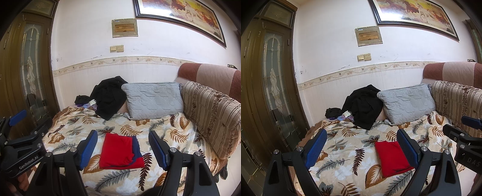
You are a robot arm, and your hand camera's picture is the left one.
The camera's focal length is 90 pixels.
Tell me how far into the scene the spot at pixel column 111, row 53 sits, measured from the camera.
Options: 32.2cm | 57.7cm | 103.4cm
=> 103.4cm
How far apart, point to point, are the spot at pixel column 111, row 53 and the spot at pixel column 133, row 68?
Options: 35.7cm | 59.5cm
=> 35.7cm
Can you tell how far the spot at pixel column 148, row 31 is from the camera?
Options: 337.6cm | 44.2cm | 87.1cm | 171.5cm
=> 87.1cm
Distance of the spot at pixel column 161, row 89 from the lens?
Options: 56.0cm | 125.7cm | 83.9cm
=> 83.9cm
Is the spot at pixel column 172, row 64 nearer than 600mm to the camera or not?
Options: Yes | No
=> No
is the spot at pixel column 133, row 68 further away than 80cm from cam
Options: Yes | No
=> Yes
